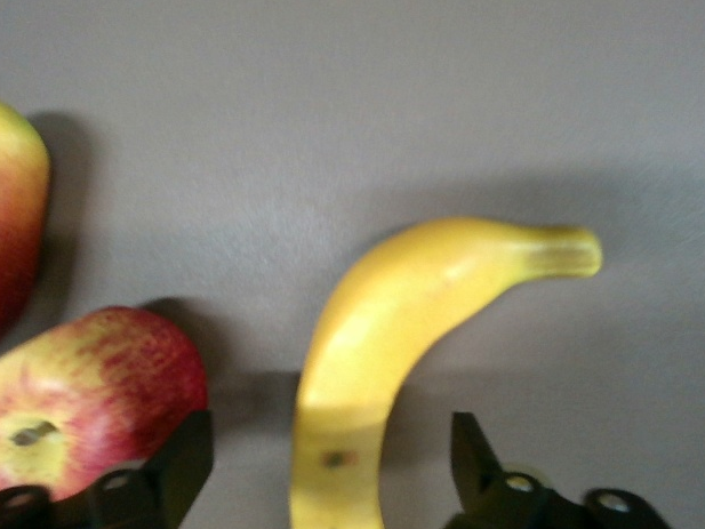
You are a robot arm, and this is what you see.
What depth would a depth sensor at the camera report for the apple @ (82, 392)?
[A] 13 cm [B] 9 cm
[A] 13 cm

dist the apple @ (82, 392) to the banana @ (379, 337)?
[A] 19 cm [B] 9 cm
[B] 9 cm

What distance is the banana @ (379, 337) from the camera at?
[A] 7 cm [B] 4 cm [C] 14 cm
[C] 14 cm

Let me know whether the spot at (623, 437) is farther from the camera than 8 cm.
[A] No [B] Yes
[B] Yes

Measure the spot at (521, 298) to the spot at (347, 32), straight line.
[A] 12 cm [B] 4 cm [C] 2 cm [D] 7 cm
[A] 12 cm

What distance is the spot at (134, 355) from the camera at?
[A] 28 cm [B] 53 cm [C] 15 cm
[C] 15 cm

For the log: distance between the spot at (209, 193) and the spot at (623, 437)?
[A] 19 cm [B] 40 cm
[A] 19 cm

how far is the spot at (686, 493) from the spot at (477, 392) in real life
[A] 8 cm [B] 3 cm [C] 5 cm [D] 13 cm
[A] 8 cm

